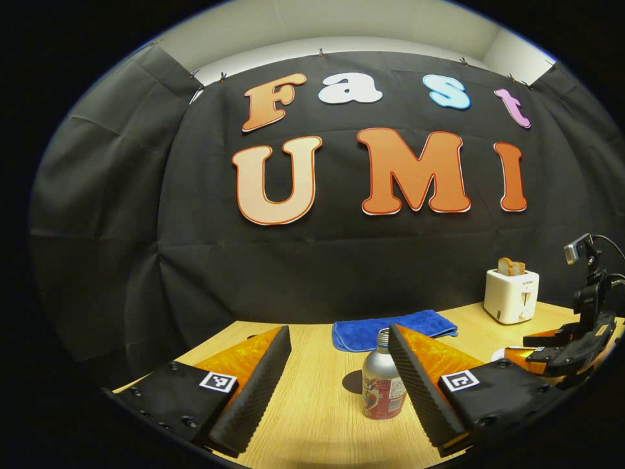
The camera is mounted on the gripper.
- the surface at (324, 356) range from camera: 36.2 centimeters
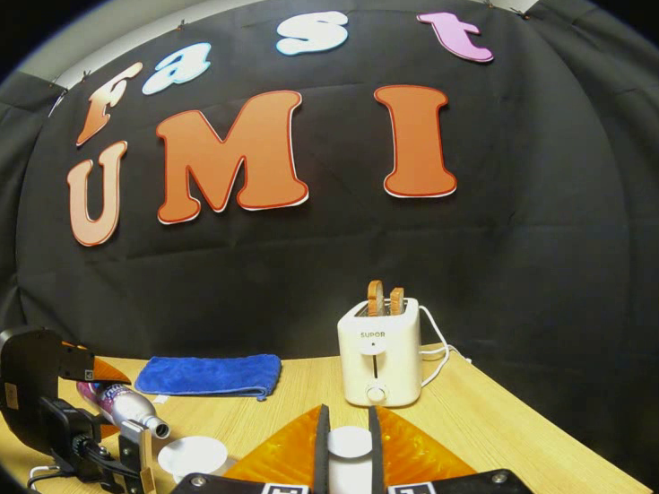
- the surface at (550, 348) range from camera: 46.1 centimeters
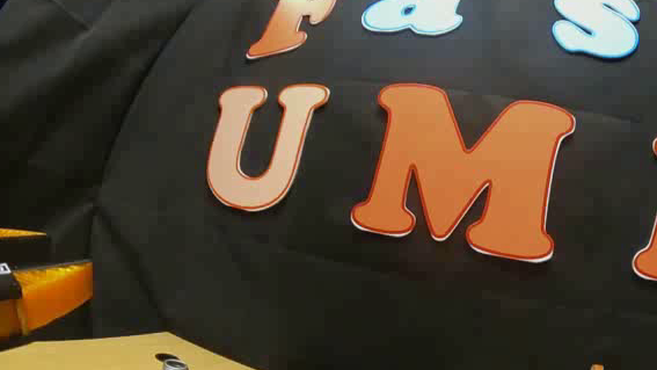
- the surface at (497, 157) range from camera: 57.8 centimeters
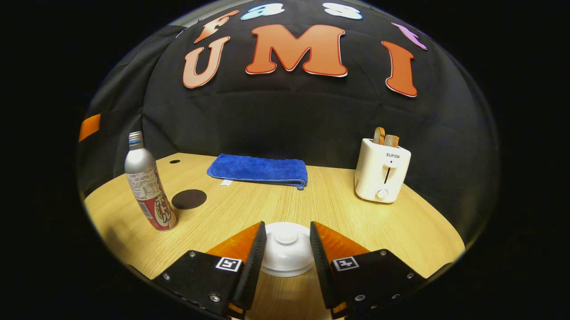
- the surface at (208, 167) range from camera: 49.1 centimeters
